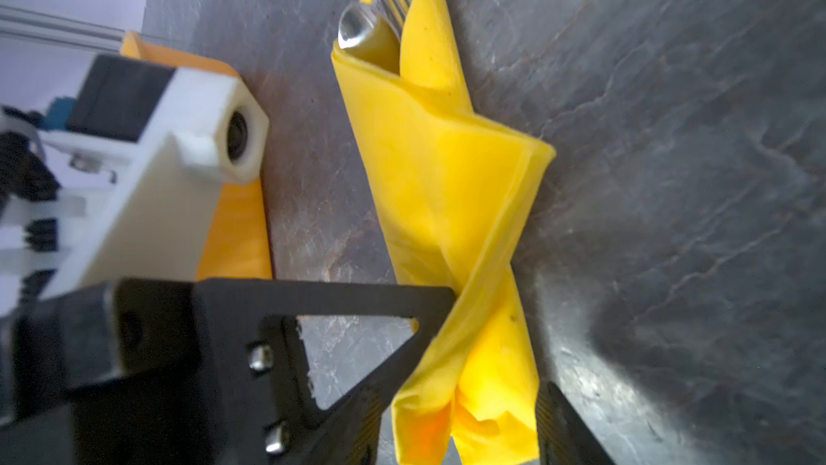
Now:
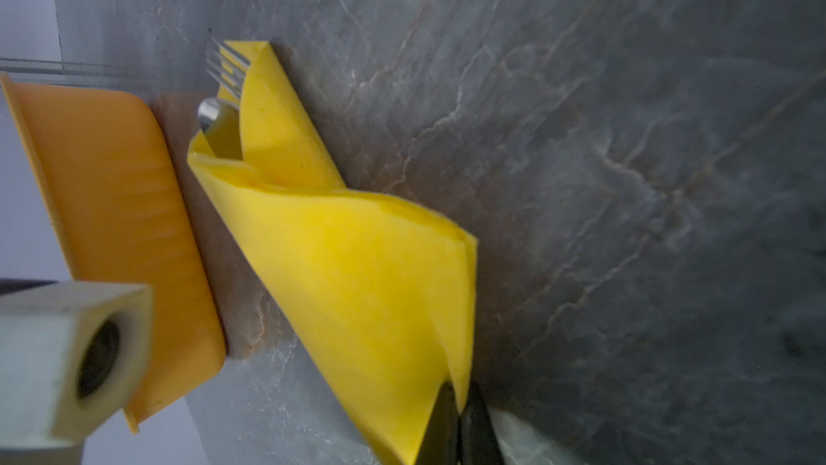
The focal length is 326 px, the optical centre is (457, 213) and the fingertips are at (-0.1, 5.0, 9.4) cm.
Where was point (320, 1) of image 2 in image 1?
out of view
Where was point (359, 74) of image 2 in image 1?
[500, 60]
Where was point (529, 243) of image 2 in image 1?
[661, 217]
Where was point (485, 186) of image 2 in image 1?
[622, 164]
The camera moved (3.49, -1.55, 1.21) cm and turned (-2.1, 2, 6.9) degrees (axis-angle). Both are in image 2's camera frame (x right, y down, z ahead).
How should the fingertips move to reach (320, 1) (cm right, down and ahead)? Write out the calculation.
Same point in image 1: out of view, so can't triangulate
Depth ≈ 10.4 cm
Right of the camera ≈ -4.4 cm
Down from the camera ≈ -6.3 cm
Offset = (right, down, depth) − fingertips = (-4.4, -6.3, 10.4) − (-0.1, 5.0, 9.4) = (-4.3, -11.3, 1.0) cm
If I closed now, would that point be between the fingertips? no
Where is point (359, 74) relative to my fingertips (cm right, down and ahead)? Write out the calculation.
Same point in image 1: (500, 60)
Lens distortion: small
With the camera's turn undone = (500, 60) rotated by (2.1, -2, -6.9) degrees = (470, 42)
Disparity in x = 470 − 359 = 111 px
Pixels from centre = 470 − 457 = 13 px
Depth = (focal length × move right − pixels from centre × move ahead) ÷ disparity = (326 × 3.49 − 13 × 1.21) ÷ 111 = (1137.74 − 15.73) ÷ 111 = 1122.01 ÷ 111 = 10.1 cm
Right of the camera ≈ -3.0 cm
Down from the camera ≈ -4.1 cm
Offset = (right, down, depth) − fingertips = (-3.0, -4.1, 10.1) − (-0.1, 5.0, 9.4) = (-2.9, -9.1, 0.7) cm
If I closed now, would that point be between the fingertips? no
